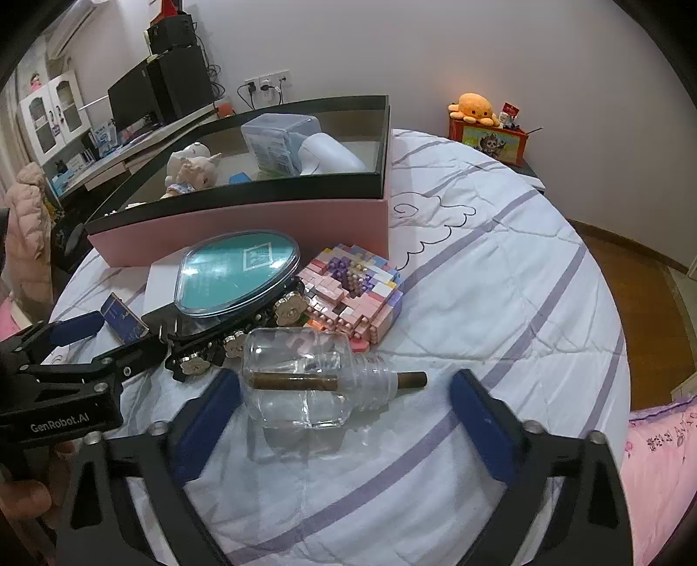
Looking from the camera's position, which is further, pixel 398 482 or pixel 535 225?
pixel 535 225

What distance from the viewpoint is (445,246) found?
159 millimetres

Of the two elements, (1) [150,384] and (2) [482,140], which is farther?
(2) [482,140]

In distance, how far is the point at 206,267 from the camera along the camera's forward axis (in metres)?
0.133

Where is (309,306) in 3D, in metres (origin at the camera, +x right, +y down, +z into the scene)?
(-0.015, 0.004, 0.117)

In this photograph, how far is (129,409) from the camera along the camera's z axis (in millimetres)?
110

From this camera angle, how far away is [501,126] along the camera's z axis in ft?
2.661

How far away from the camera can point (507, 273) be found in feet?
0.459

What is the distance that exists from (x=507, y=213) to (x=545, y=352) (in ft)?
0.388

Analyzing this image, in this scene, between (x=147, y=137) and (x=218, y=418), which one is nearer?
(x=218, y=418)

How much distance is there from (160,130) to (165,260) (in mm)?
1156

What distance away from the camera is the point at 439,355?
0.116 meters

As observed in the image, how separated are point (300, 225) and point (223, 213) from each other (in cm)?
4.7

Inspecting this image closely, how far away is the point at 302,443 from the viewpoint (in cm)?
9.9

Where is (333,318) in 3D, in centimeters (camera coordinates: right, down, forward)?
(-0.4, 0.9, 11.3)

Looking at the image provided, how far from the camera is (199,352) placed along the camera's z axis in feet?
0.394

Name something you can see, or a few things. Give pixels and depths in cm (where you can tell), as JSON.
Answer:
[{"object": "teal-lidded case", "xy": [240, 270], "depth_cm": 12.9}, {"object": "clear glass bottle", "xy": [301, 392]}, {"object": "pastel brick model", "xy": [353, 292], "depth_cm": 12.2}, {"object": "black flower hair clip", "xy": [235, 340], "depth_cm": 11.3}]

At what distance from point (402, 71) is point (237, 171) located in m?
1.093
